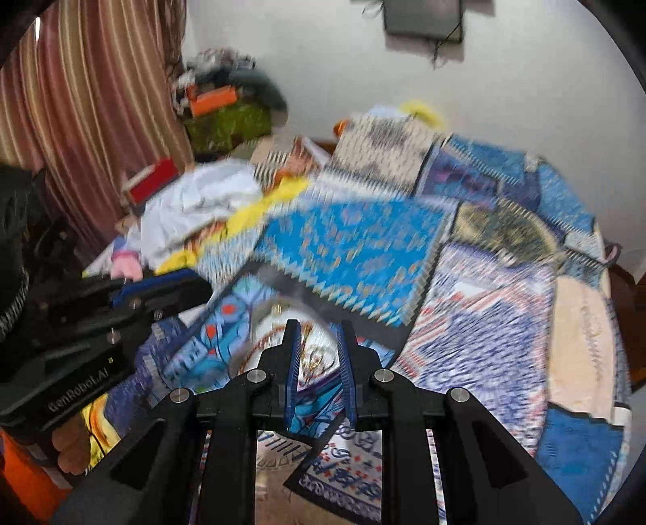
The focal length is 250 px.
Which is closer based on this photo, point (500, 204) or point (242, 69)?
point (500, 204)

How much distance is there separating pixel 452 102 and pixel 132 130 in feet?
6.409

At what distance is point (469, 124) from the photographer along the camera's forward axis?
3.252 feet

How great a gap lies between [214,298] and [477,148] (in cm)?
76.0

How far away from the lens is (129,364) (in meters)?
0.077

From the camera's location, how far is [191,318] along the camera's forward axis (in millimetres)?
293

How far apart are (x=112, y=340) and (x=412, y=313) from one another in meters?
0.256

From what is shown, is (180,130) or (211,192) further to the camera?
(180,130)

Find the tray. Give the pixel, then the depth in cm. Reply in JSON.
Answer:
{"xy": [266, 315], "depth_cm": 24.1}

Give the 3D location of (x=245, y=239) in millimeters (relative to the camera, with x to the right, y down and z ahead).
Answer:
(-98, -39, 344)

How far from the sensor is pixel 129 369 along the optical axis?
0.251 ft

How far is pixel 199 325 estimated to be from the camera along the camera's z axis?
0.260 m

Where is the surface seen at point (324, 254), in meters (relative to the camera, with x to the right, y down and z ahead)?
(0.013, -0.016, 0.308)

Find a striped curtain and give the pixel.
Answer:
(89,105)

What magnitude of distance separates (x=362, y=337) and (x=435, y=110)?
1363mm

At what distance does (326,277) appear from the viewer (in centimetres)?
29.0

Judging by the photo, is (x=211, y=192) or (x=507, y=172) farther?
(x=211, y=192)

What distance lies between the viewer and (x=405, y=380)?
75 millimetres

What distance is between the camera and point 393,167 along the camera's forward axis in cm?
50.5
